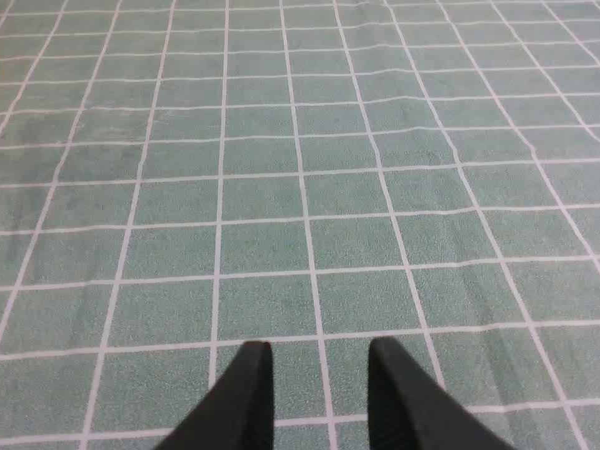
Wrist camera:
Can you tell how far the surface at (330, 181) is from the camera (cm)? 33.0 centimetres from the camera.
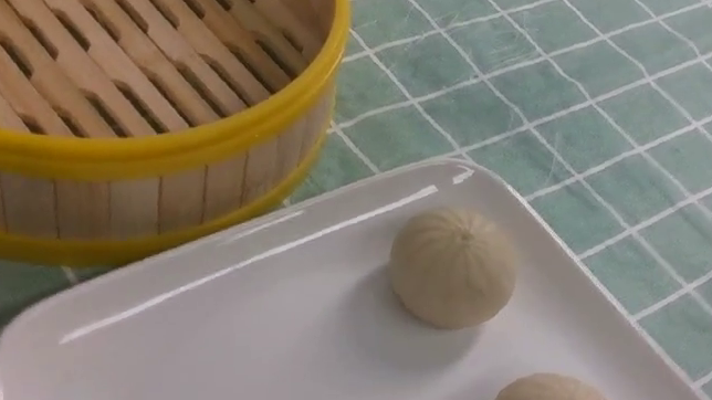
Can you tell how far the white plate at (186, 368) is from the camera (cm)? 37.7 centimetres from the camera.
